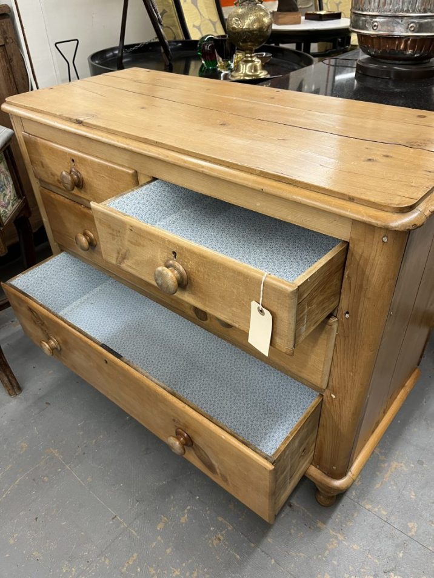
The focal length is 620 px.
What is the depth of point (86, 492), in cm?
161.9
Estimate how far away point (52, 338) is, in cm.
166.2
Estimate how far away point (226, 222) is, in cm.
141.0
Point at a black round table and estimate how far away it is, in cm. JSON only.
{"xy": [190, 60], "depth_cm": 260.2}
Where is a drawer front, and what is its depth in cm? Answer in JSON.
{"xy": [176, 413], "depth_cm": 137.2}
